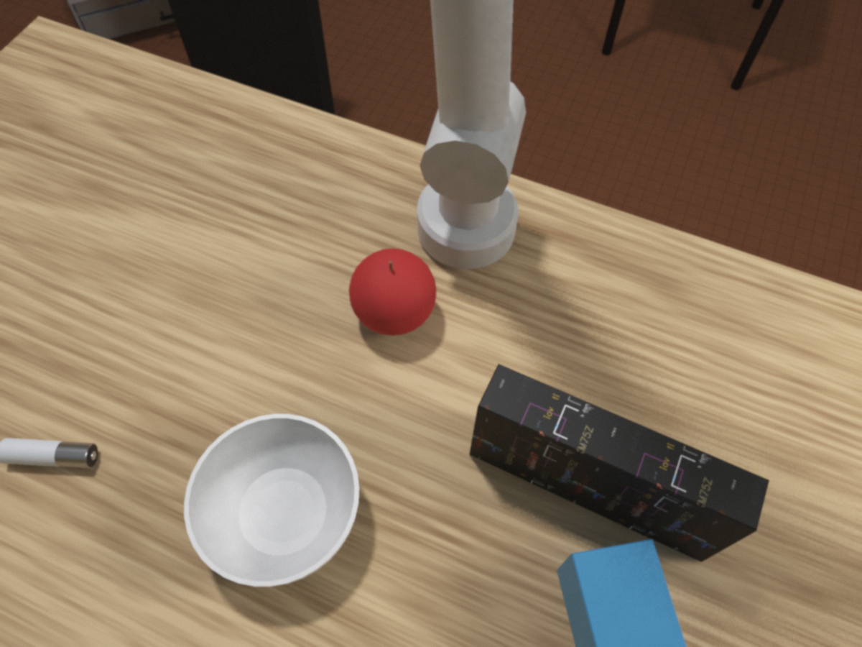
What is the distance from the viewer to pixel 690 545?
476 millimetres

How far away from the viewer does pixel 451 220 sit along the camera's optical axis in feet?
1.92

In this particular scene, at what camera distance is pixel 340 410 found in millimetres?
545

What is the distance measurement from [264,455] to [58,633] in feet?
0.56

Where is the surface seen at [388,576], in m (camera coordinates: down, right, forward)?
(0.174, -0.029, 0.486)

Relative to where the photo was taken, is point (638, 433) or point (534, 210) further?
point (534, 210)

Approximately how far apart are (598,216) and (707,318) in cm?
13.2

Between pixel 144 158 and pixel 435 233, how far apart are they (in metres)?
0.30

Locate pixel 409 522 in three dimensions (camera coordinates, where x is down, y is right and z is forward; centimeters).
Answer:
(14.2, -1.6, 50.4)

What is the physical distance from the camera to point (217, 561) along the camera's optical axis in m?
0.46

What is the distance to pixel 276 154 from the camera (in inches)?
26.47

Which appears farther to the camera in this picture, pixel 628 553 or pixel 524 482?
pixel 524 482

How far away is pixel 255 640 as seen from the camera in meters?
0.47

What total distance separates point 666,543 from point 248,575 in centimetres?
28.6

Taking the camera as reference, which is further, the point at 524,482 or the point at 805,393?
the point at 805,393

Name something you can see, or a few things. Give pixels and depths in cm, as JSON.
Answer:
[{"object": "box", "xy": [615, 466], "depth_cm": 42.8}, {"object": "battery", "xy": [48, 453], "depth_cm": 50.8}]

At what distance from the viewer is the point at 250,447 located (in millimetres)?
507

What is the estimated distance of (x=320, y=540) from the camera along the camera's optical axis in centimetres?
48.8
